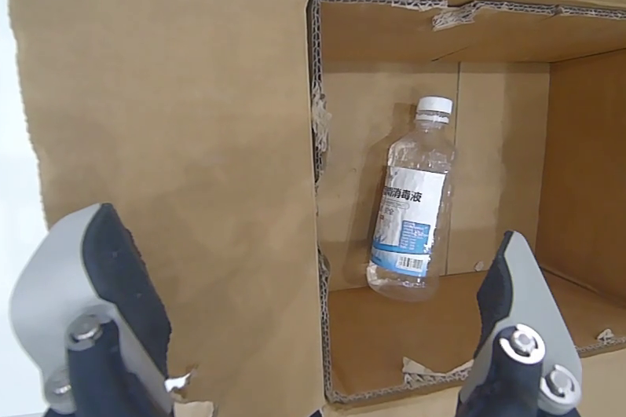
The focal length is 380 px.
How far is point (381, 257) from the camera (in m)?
0.335
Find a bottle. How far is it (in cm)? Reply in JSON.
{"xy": [402, 268], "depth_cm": 32.4}
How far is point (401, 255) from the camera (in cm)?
32.3
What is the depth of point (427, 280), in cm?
33.3
